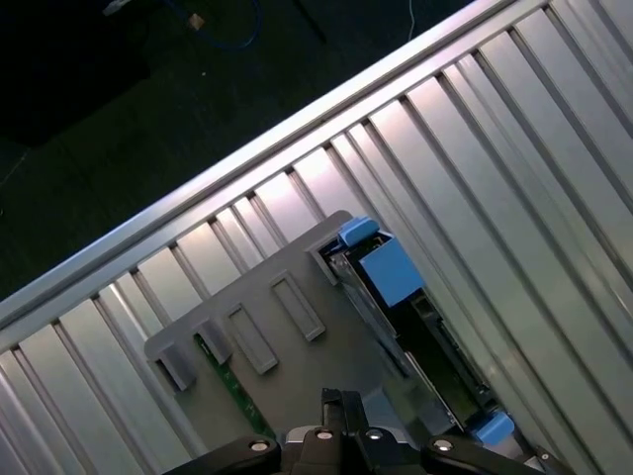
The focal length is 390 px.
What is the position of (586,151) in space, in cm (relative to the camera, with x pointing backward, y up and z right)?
(-34.4, 8.0, 23.9)

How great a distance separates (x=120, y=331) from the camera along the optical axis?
330 millimetres

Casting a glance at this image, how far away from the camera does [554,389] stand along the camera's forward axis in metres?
0.335

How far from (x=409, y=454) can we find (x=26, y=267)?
1.361 m

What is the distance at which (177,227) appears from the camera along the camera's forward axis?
13.18 inches

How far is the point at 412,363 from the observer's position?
0.186m

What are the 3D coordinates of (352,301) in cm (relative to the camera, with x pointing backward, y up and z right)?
(-31.4, -4.7, 2.9)

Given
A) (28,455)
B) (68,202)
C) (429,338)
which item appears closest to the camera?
(429,338)

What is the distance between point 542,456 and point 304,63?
3.751 feet

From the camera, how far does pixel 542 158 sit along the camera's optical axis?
344mm

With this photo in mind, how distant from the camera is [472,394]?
18.1 centimetres

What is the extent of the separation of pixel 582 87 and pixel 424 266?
21.5 centimetres

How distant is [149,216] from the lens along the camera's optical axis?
334 mm

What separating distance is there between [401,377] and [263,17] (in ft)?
3.982

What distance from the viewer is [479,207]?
34.2cm

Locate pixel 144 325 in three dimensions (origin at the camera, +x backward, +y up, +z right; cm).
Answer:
(-33.0, -7.0, -14.6)

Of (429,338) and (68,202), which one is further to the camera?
(68,202)

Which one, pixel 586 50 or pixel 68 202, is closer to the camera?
pixel 586 50

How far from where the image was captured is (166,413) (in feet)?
1.071

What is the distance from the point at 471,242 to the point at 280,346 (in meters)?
0.186

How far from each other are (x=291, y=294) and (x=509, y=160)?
22.5cm

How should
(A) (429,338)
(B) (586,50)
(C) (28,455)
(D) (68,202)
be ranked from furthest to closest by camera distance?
(D) (68,202) > (B) (586,50) > (C) (28,455) > (A) (429,338)

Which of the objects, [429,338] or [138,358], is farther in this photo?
[138,358]
